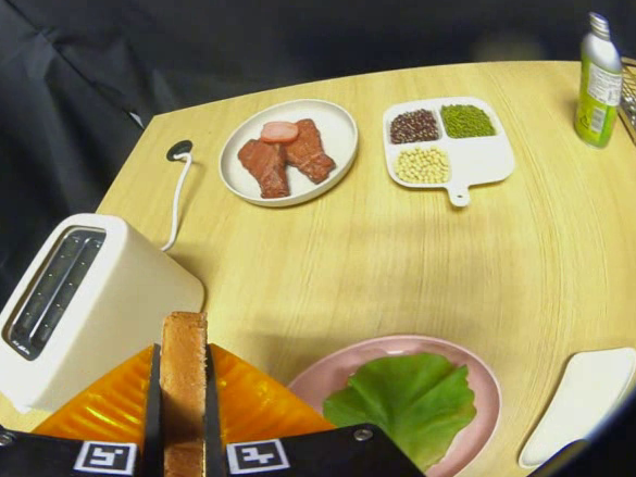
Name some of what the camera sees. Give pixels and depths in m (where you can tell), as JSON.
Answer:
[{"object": "white tray", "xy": [582, 402]}, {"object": "green leaf", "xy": [402, 402], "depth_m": 0.272}, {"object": "pink plate", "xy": [484, 391]}, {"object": "wooden table", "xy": [457, 255], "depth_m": 0.358}, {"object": "green bottle", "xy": [598, 82]}, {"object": "white toaster", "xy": [92, 310], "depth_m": 0.233}]

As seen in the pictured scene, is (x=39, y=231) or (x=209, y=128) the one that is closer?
(x=209, y=128)

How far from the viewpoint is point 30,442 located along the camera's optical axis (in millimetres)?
50

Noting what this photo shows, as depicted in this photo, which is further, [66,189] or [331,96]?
[66,189]

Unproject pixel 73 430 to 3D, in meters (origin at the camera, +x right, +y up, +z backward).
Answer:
(-0.058, -0.064, -0.067)

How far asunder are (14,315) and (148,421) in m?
0.273

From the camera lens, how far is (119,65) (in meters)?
0.724

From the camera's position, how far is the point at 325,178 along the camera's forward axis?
445 mm

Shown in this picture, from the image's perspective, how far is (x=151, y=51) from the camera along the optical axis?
697mm

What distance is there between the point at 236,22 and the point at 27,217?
76.1cm

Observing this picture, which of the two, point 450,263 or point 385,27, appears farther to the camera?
point 385,27

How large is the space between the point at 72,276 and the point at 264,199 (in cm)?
27.0

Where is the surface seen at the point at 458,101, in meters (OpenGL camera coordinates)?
(0.219, 0.206, -0.452)

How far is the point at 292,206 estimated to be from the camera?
455 millimetres

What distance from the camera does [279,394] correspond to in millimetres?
110

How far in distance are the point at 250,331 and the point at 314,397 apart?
115 millimetres

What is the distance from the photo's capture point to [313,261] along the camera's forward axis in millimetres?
402

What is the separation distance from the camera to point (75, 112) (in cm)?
73.3
